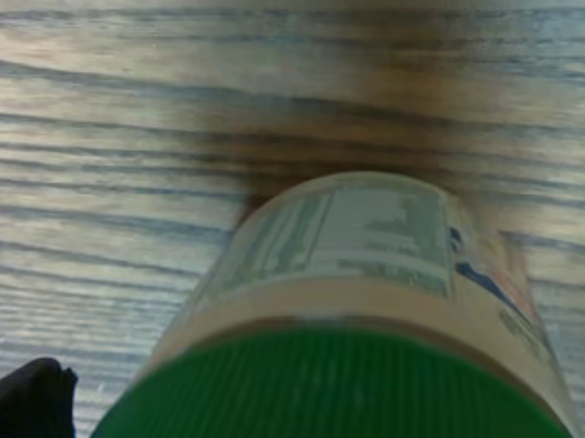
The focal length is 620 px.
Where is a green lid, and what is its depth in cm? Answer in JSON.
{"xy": [321, 419], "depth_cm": 5.5}
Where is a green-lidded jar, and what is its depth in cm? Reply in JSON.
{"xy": [349, 389], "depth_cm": 5.9}
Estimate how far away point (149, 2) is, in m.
0.12
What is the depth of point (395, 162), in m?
0.13
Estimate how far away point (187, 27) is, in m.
0.12
